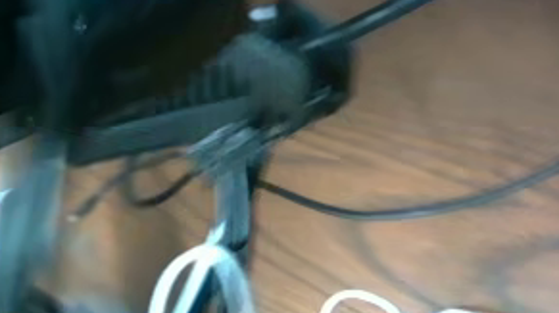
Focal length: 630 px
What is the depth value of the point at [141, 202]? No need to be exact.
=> About 553 mm.
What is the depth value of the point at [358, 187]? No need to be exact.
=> About 440 mm.
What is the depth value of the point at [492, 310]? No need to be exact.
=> About 374 mm.
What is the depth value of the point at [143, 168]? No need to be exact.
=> About 562 mm.
